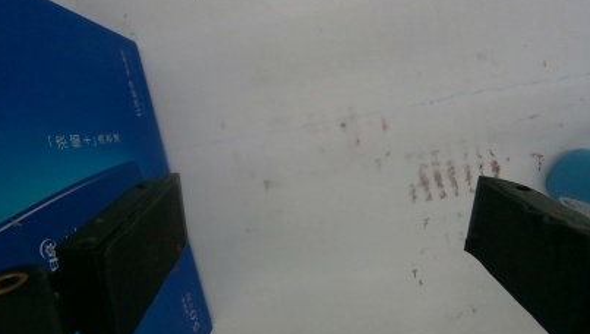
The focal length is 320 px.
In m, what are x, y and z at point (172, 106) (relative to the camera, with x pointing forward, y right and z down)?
(0.251, -0.098, -0.048)

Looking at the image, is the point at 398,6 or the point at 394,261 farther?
the point at 394,261

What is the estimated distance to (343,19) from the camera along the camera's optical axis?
0.236 m

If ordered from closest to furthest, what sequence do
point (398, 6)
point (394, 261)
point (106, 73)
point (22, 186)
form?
point (22, 186) < point (106, 73) < point (398, 6) < point (394, 261)

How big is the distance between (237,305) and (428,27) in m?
0.273

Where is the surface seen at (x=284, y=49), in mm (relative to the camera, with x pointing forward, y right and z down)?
(241, -8, -90)

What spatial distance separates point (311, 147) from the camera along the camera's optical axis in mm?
252

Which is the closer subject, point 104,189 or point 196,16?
point 104,189

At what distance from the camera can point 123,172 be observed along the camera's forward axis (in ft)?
0.632

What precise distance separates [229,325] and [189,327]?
5.2cm

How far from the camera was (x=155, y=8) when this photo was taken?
24.0 cm

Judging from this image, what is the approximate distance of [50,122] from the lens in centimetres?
14.3

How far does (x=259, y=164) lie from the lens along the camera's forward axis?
10.07 inches

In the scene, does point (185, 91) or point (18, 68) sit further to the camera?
point (185, 91)

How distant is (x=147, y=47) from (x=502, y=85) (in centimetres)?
27.4

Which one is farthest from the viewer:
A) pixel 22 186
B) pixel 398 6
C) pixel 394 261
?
pixel 394 261

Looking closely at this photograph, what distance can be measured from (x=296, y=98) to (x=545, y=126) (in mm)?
192

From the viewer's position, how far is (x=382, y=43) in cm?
23.8

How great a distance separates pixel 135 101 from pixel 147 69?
0.039 meters

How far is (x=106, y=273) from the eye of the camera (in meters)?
0.061

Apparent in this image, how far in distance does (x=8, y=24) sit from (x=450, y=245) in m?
0.305

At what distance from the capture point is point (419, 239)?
261 millimetres

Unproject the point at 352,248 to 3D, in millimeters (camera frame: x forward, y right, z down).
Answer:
(264, 47, 67)
